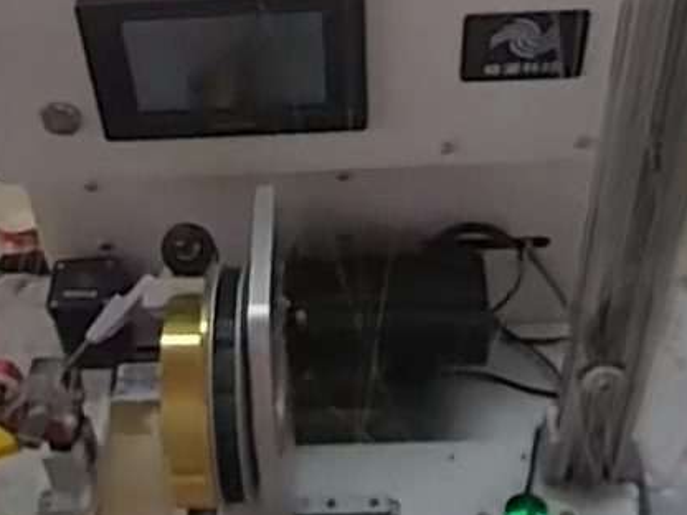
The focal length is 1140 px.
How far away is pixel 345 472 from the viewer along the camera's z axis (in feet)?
2.231

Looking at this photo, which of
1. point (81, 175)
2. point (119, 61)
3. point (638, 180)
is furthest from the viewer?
point (81, 175)

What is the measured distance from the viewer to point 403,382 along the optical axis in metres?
0.698

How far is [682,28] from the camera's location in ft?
1.471

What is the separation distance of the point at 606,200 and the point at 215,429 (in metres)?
0.204

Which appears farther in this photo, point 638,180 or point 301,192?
point 301,192

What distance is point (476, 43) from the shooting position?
0.550 meters

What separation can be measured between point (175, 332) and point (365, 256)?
17.1 cm

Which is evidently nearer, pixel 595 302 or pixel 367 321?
pixel 595 302

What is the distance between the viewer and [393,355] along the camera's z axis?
27.38 inches

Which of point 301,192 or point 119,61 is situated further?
point 301,192

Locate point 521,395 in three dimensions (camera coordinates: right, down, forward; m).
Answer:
(0.108, 0.084, 0.702)

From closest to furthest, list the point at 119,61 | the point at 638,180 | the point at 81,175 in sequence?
the point at 638,180 < the point at 119,61 < the point at 81,175

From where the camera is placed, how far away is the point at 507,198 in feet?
2.251

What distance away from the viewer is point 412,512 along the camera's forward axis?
26.11 inches

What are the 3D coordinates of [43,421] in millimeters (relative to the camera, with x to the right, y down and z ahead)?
(-155, 85, 583)

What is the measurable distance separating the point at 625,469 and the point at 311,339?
19.5cm

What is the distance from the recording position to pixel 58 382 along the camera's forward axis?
0.601 meters

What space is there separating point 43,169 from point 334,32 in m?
0.198

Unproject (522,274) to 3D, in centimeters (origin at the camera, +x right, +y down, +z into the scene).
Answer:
(11.0, 1.1, 71.0)

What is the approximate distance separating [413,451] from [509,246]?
0.137 meters

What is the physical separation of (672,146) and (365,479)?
286mm

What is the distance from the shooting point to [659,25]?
1.460ft
